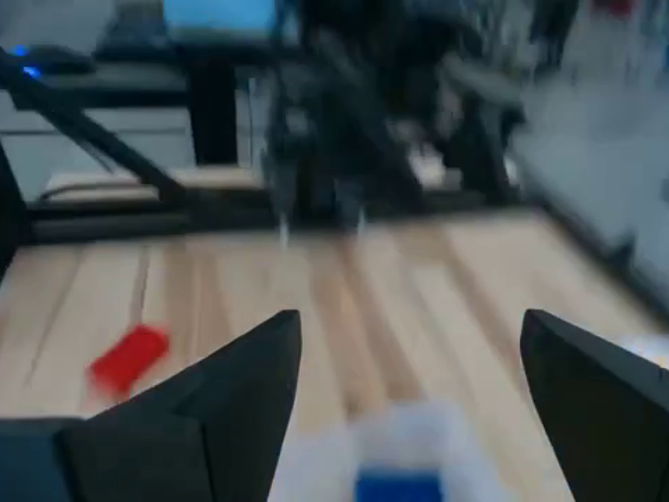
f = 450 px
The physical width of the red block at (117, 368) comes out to 0.034 m.
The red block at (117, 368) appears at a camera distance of 0.386 m.
